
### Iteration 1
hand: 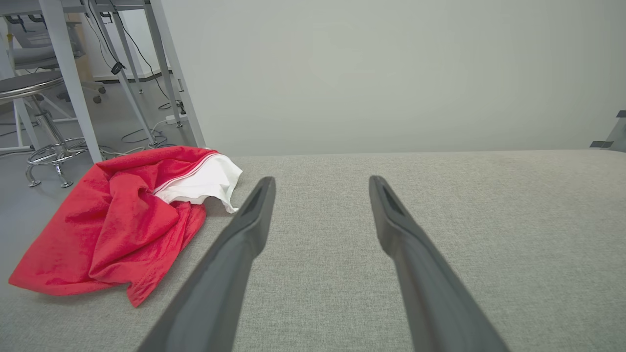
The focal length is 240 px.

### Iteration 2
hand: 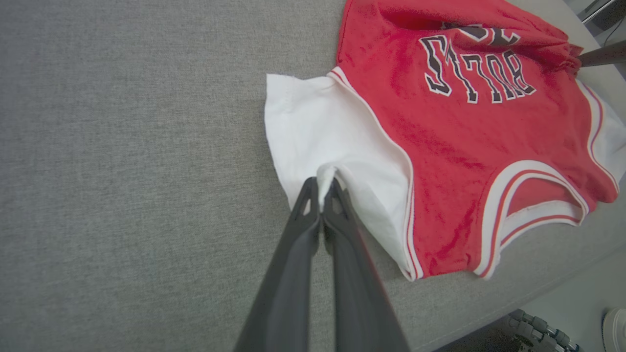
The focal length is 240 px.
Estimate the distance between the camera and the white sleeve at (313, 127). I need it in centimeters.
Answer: 16.4 cm
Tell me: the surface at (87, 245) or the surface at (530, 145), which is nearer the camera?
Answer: the surface at (87, 245)
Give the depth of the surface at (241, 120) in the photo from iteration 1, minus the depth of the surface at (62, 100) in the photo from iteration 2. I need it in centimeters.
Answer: 56.4 cm
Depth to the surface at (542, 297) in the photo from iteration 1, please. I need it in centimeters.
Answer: 21.8 cm
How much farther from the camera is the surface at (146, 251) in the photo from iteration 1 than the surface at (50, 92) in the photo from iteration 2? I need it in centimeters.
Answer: 12.1 cm
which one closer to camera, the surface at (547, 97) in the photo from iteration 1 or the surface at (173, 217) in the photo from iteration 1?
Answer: the surface at (173, 217) in the photo from iteration 1
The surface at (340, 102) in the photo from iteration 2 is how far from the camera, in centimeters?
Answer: 17.9 cm
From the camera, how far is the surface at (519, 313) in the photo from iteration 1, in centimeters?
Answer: 20.9 cm
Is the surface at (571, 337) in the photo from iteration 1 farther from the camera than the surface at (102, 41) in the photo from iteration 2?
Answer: yes
